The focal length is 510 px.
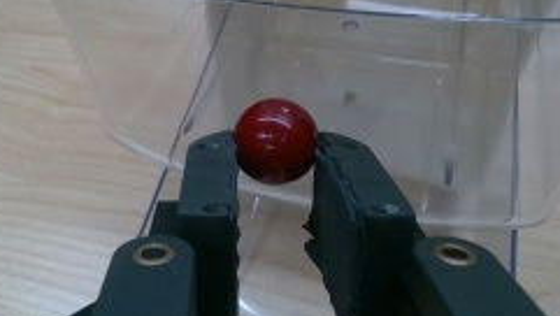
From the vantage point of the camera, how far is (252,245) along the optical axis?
0.807 feet

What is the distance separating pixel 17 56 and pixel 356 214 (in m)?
0.362

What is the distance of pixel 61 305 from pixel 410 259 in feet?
0.658

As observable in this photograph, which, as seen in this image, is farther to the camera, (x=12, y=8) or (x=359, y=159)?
(x=12, y=8)

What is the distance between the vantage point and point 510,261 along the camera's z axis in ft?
0.774

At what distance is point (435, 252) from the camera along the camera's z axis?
0.074 meters

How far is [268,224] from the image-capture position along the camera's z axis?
0.254 meters

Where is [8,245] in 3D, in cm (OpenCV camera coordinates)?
(-14.1, 4.5, 25.0)

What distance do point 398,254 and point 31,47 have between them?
0.371 metres

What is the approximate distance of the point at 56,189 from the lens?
0.274 m

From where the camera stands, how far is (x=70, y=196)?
270 millimetres

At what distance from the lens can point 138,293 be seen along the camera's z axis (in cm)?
6.1

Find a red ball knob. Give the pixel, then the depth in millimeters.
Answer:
[273,138], 101 millimeters

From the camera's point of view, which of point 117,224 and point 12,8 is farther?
point 12,8

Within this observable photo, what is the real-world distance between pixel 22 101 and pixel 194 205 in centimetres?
30.2

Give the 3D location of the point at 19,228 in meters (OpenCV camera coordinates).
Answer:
(-0.138, 0.038, 0.256)

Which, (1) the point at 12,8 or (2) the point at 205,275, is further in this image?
(1) the point at 12,8

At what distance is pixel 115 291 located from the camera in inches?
2.42
